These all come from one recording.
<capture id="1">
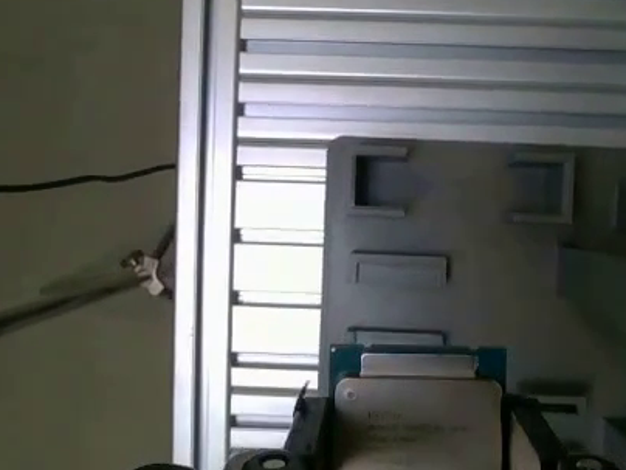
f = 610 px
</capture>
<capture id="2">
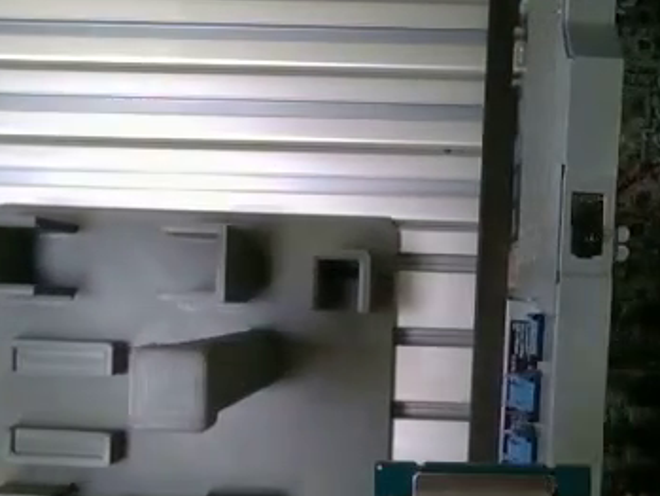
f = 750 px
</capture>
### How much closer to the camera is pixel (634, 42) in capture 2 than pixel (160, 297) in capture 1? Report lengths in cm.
86.6 cm

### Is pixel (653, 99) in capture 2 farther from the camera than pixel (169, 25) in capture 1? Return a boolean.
false

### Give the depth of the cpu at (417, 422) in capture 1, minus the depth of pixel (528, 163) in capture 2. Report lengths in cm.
-15.2 cm

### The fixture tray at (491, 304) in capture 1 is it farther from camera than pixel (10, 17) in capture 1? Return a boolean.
false

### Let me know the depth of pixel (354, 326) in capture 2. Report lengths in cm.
about 39.3 cm

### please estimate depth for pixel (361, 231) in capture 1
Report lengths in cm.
about 37.6 cm

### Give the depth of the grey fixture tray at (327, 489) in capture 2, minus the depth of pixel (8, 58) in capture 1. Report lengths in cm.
-85.8 cm

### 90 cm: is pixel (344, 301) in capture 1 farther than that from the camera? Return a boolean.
false

